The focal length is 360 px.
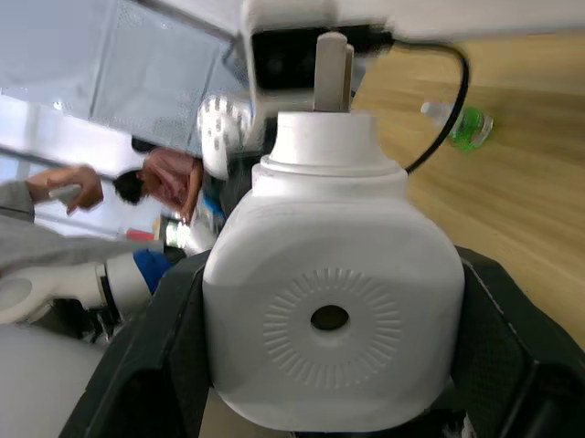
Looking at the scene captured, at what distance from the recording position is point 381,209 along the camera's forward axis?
0.235ft

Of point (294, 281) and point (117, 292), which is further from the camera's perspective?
point (117, 292)

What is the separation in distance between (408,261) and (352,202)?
1.6 centimetres

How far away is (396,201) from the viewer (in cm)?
7.6

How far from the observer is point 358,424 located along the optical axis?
0.08 meters

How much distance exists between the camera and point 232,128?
0.26 m

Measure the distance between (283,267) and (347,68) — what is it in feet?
0.15

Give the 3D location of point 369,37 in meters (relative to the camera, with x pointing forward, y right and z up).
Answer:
(0.178, 0.039, 0.093)

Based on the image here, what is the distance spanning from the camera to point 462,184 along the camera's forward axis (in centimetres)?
37.1

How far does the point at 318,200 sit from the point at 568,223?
0.29 m

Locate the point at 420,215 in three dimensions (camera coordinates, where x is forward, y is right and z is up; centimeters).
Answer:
(7.5, 2.7, 0.1)

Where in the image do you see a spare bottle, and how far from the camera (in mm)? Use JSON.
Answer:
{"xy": [465, 124], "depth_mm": 367}

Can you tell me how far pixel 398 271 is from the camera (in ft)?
0.24

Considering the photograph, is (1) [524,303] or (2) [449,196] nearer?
(1) [524,303]

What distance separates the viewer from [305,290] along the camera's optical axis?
73 mm

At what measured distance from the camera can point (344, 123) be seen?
72 millimetres
